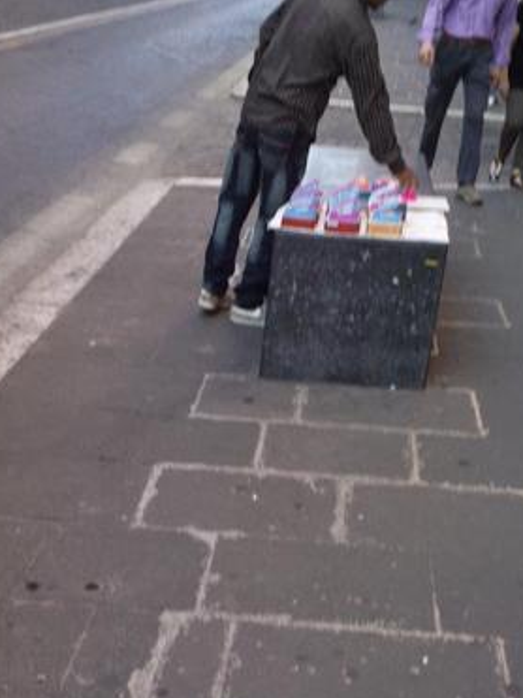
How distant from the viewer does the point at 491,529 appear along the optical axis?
11.2ft

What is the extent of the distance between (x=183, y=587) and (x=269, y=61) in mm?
2639

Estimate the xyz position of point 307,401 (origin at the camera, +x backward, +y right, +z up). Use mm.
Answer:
(-4348, 179, -205)

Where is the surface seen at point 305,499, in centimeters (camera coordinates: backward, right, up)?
(-354, 14, -48)

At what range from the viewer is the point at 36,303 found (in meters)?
5.41

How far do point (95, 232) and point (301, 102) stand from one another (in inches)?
90.6

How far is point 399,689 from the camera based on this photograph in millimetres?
2626

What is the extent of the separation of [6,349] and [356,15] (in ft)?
6.54

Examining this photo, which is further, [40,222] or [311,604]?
[40,222]

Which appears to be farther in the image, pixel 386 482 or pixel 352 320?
pixel 352 320

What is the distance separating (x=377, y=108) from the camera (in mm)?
4671

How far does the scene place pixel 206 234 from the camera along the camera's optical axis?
6.85 m

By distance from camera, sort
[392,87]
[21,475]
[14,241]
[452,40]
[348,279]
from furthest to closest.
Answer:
[392,87] > [452,40] > [14,241] > [348,279] > [21,475]

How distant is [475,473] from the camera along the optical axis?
3804mm

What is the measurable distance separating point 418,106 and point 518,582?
1066cm

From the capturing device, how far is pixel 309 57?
4.74 meters

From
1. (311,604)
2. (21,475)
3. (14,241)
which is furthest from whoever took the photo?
(14,241)

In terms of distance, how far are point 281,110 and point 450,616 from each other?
8.66ft

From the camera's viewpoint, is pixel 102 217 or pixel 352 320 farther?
pixel 102 217

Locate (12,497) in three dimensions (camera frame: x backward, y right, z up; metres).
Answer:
(-3.48, -0.78, -0.46)

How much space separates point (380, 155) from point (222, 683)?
2.72 m

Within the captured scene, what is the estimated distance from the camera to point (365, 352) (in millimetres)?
4490

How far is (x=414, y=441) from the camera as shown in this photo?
13.2 feet
